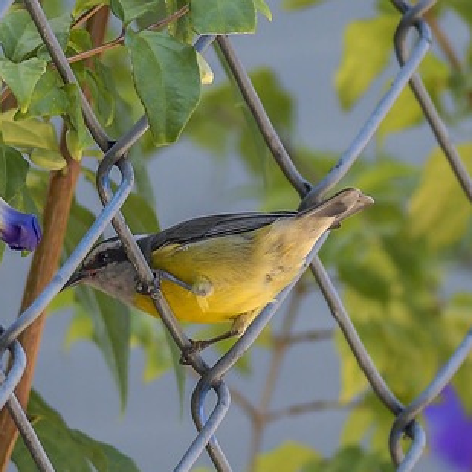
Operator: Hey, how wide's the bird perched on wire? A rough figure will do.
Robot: 4cm.
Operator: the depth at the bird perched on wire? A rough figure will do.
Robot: 69cm.
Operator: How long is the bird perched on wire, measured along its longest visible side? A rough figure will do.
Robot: 11cm.
